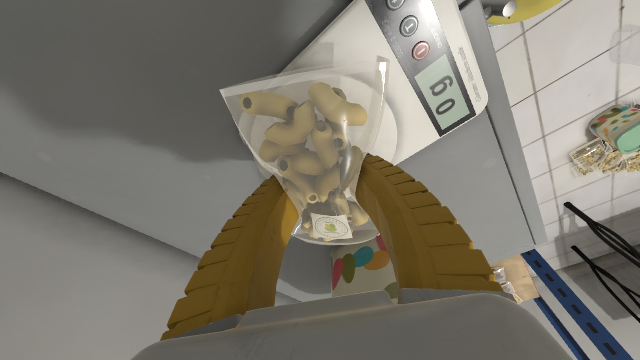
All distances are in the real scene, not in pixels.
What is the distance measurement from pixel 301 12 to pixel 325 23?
0.058 ft

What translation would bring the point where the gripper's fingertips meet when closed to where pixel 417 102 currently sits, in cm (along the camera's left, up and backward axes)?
(-7.3, 6.0, -0.8)

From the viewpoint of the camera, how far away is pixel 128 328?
0.809ft

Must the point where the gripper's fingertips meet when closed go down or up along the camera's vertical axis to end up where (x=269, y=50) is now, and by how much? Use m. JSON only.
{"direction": "up", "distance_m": 0.097}

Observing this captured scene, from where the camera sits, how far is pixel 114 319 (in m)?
0.24

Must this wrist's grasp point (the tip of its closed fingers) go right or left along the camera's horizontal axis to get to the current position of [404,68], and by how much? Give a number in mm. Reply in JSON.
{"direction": "right", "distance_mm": 56}

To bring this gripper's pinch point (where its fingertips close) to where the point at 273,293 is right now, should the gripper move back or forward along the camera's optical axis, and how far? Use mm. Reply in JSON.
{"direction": "back", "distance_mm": 70}

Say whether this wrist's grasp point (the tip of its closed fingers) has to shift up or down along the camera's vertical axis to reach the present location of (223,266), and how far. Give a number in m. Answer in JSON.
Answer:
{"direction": "down", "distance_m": 0.032}

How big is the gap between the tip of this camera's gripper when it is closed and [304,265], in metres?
0.24

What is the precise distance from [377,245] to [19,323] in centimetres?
34.6

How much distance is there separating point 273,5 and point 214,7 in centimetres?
4.0

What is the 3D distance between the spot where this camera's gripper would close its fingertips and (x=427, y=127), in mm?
101

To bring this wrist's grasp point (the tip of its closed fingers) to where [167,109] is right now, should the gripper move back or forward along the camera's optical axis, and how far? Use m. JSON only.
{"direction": "forward", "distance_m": 0.025}

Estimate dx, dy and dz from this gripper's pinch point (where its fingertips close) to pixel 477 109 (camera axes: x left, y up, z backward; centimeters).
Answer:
(-12.4, 5.7, -1.4)

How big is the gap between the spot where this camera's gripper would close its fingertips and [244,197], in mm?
134

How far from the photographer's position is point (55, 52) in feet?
0.54

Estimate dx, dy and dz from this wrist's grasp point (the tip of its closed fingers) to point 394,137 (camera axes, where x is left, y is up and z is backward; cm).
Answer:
(-5.7, 3.5, -1.6)

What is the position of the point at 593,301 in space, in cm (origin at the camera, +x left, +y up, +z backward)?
(-229.7, -102.0, -189.2)

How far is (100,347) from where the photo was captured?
22.4 cm

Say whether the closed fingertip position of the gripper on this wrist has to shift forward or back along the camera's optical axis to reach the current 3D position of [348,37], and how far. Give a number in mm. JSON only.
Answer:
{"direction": "back", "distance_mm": 22}
